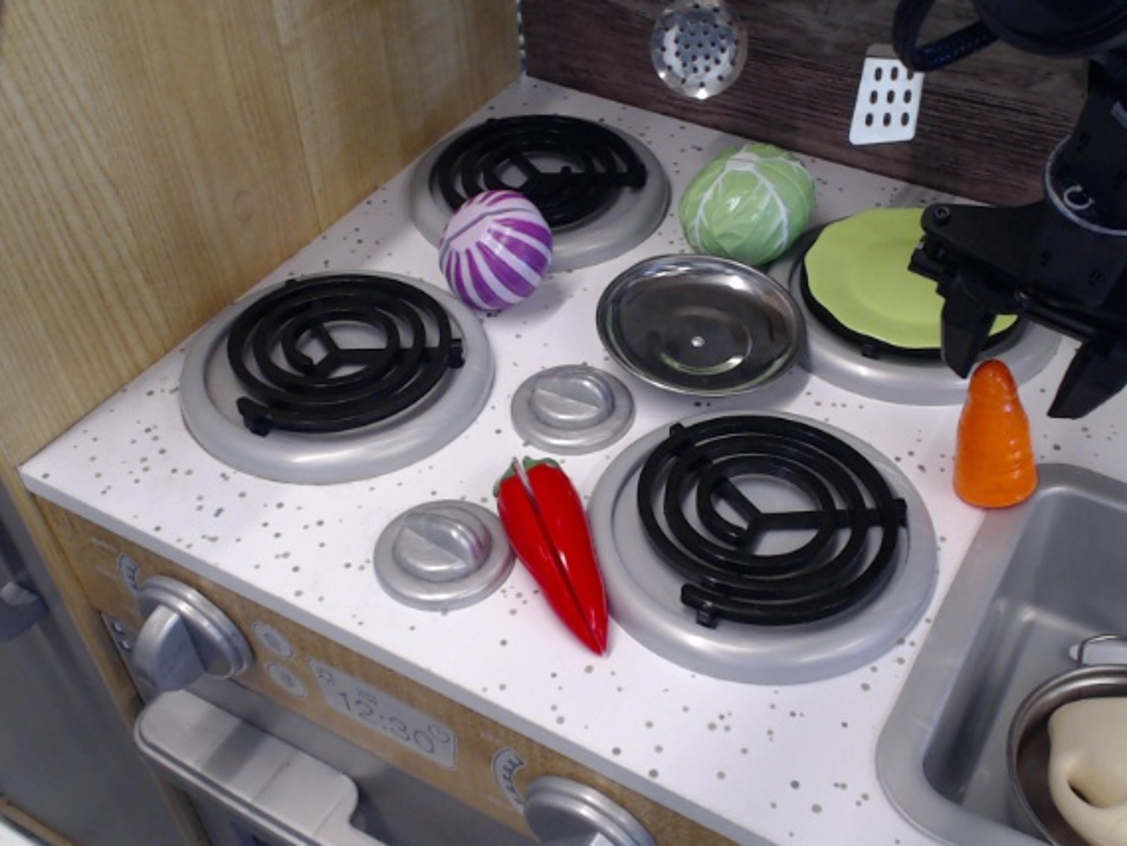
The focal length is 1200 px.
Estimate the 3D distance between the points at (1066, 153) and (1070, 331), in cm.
7.6
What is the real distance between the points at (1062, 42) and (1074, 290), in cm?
15.7
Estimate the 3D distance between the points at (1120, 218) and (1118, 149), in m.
0.023
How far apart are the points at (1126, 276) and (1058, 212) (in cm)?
4.7
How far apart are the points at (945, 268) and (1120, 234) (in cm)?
7.9
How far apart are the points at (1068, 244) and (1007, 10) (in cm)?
14.3
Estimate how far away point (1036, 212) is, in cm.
41.5
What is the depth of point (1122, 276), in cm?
40.3
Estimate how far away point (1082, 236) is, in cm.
37.7
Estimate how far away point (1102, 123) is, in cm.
34.5
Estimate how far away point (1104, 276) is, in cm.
38.6
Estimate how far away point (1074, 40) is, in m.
0.255
